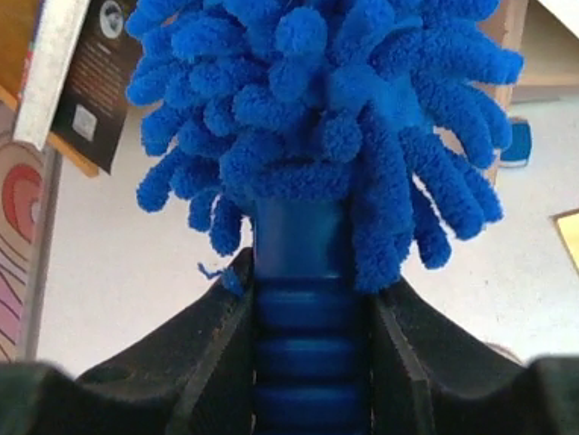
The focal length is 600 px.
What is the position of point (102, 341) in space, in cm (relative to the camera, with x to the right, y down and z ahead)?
(-19.5, 13.0, 63.9)

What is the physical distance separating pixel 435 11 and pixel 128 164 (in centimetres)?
66.0

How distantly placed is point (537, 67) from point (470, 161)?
301mm

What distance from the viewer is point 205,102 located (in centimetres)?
12.0

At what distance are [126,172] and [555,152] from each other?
493 millimetres

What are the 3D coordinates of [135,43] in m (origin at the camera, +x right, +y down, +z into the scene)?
(-0.128, -0.146, 0.496)

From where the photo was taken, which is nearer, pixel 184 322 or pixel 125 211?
pixel 184 322

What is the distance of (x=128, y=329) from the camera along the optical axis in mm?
639

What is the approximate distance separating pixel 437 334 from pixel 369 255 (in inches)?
0.97

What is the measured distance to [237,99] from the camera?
110 millimetres

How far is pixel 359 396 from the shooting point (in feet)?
0.381

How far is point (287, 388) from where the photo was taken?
11.5 centimetres

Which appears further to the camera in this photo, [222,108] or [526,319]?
[526,319]

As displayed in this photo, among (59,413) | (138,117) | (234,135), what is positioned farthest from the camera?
(138,117)

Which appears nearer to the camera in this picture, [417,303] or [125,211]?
[417,303]

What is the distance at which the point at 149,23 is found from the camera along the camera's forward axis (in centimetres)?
12.9

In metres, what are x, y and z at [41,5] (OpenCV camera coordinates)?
(-0.185, -0.159, 0.446)

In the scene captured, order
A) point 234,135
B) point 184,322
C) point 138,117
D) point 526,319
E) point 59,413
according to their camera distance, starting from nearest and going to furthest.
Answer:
point 59,413
point 184,322
point 234,135
point 526,319
point 138,117

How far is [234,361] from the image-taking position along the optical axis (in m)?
0.090

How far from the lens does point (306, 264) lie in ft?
0.381

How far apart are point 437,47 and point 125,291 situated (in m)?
0.595

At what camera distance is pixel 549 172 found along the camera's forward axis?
609mm

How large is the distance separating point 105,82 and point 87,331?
0.272 meters
